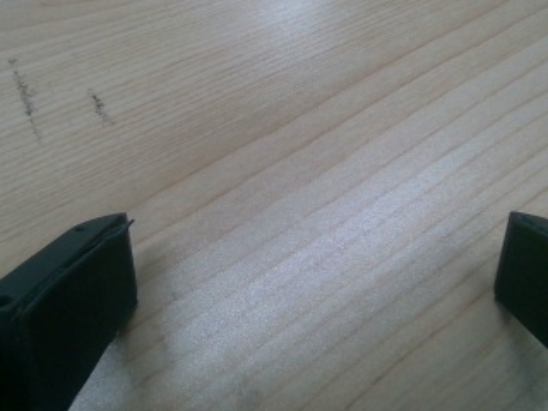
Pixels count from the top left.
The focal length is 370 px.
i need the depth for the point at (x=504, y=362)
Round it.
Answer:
3 inches.
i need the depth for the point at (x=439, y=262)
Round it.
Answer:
4 inches.
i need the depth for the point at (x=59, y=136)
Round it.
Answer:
5 inches.
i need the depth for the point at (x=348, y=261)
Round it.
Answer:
4 inches.
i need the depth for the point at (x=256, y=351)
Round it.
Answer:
4 inches.
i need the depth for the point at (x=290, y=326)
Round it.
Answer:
4 inches.
